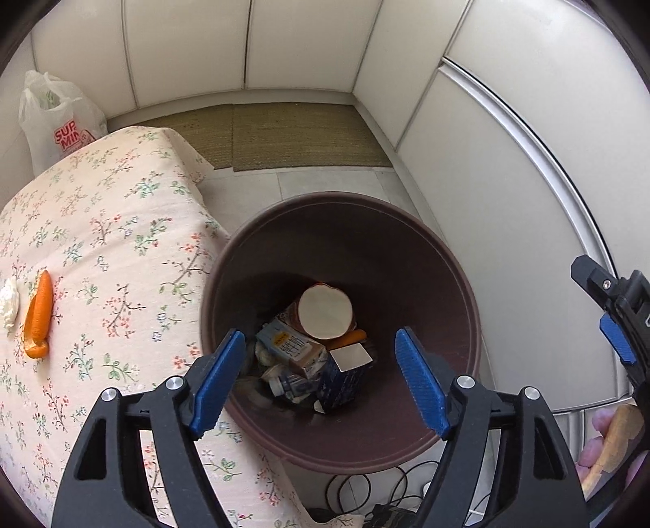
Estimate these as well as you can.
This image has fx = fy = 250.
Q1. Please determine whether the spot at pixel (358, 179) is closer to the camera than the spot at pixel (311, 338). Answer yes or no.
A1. No.

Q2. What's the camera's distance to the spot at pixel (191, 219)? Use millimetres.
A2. The spot at pixel (191, 219) is at a depth of 246 mm.

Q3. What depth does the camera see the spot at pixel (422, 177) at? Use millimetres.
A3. The depth of the spot at pixel (422, 177) is 559 mm.

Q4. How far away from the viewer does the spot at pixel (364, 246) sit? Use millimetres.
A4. Relative to the camera, the spot at pixel (364, 246) sits at a depth of 303 mm.

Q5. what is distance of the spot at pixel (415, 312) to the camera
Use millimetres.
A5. The distance between the lens and the spot at pixel (415, 312) is 308 mm.

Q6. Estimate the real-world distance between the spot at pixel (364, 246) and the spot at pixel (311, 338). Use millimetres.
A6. Taking depth into account, the spot at pixel (364, 246) and the spot at pixel (311, 338) are 164 mm apart.

